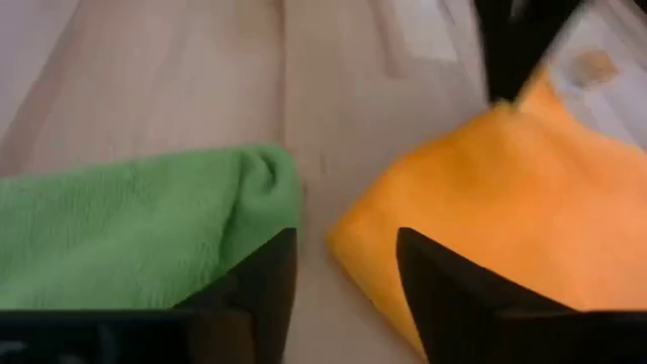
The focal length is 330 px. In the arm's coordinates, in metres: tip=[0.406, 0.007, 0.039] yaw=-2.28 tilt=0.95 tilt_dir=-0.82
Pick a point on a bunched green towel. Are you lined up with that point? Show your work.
Bunched green towel: at (133, 232)
Spot straight below the gripper: (329, 281)
Offset right in the image ~ -0.080 m
Offset up in the image ~ 0.007 m
Image right, in the arm's axes = (cos(yaw), sin(yaw)) = (cos(-2.28), sin(-2.28)) = (-0.651, -0.759)
Image up, in the arm's axes = (-sin(yaw), cos(yaw)) = (0.759, -0.651)
Move = offset right * image right + offset up * image up = -0.080 * (-0.651, -0.759) + 0.007 * (0.759, -0.651) = (0.057, 0.056) m
Goal = tip + move = (0.406, 0.007) + (0.057, 0.056) = (0.463, 0.063) m
Length of the move = sqrt(0.057**2 + 0.056**2) = 0.080 m
Lined up (within 0.02 m)? 0.080 >= 0.02, so no
